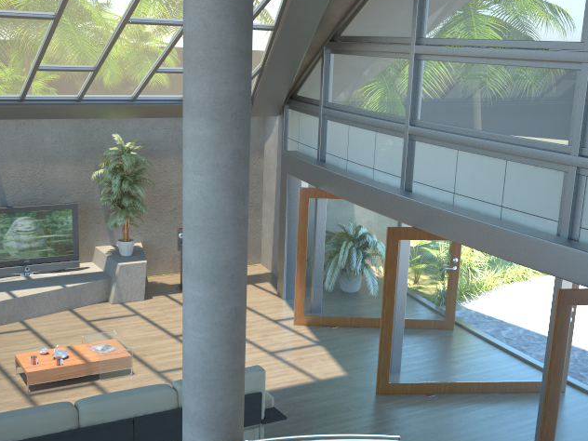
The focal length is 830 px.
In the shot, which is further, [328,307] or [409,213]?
[328,307]

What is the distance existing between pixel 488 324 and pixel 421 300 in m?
0.86

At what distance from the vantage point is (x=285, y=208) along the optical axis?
12553 mm

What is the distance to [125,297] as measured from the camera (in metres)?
12.3

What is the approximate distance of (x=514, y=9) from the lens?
7860mm

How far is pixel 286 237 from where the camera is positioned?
12.6m

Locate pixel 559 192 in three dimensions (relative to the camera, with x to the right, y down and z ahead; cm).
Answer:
(241, -26, 748)

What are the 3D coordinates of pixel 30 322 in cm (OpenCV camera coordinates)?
(-364, 141, 1138)

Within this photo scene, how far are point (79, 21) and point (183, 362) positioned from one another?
18.7ft

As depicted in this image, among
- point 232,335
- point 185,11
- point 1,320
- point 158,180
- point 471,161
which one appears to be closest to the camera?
point 185,11

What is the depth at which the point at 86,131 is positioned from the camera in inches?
503

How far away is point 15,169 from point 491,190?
7357 mm

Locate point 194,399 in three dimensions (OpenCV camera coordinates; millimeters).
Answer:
(-592, 1069, 4880)

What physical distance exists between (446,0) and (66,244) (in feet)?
22.4

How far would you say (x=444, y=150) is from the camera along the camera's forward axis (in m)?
8.92

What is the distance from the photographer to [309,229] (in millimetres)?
11380

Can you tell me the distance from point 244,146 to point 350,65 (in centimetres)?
647

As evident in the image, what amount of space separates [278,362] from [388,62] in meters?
3.89

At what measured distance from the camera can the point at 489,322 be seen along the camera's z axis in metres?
9.38

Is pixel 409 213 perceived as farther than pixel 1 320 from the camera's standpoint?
No

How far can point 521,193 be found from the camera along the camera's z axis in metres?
7.90

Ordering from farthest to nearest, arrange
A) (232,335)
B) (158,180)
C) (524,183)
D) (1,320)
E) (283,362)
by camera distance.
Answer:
1. (158,180)
2. (1,320)
3. (283,362)
4. (524,183)
5. (232,335)

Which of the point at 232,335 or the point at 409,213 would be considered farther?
the point at 409,213
